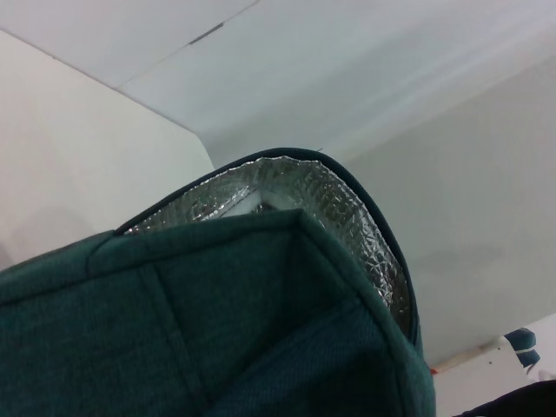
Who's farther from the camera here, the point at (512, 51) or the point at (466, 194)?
the point at (466, 194)
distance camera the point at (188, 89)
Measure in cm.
66.0cm
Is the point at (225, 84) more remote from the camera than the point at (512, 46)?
no
